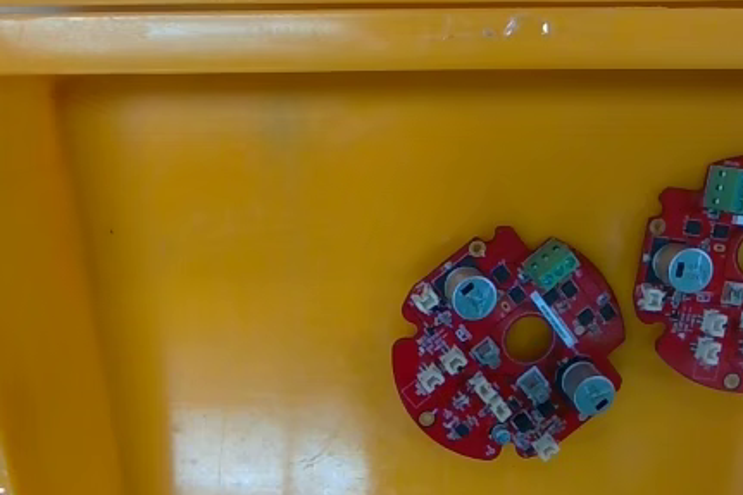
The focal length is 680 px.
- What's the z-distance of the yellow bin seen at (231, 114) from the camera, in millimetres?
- 239 millimeters
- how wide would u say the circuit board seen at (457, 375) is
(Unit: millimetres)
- 89 millimeters
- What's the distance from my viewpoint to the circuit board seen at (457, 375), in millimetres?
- 257 millimeters
